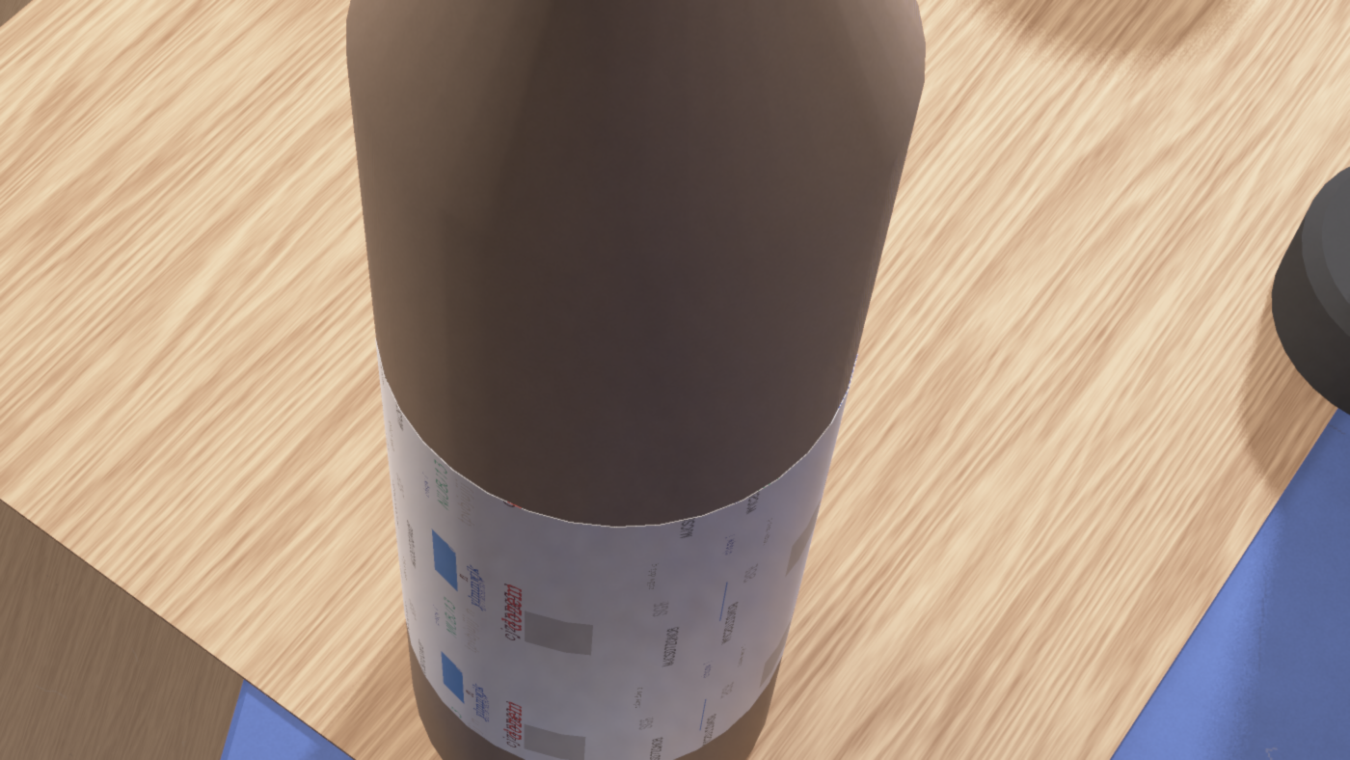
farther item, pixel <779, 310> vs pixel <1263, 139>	pixel <1263, 139>
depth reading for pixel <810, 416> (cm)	37.0
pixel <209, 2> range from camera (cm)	62.9
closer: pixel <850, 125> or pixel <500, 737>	pixel <850, 125>
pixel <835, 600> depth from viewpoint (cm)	54.1
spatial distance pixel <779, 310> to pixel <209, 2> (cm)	35.1
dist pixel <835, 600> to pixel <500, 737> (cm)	10.9
